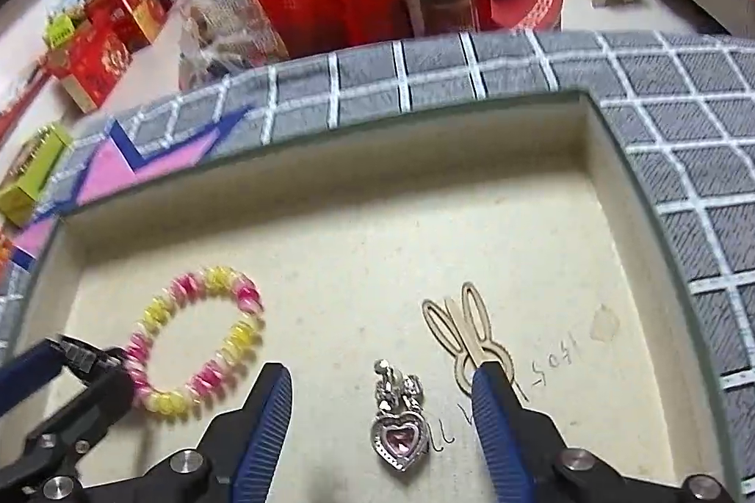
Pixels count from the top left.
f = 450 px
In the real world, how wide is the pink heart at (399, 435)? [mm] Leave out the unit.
17
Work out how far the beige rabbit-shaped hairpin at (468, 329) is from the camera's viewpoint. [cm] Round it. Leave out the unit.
15
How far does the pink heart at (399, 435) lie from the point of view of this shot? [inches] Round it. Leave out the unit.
5
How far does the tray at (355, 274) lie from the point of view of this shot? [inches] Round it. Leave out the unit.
7
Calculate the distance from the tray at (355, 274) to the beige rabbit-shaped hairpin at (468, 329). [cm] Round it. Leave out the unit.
5
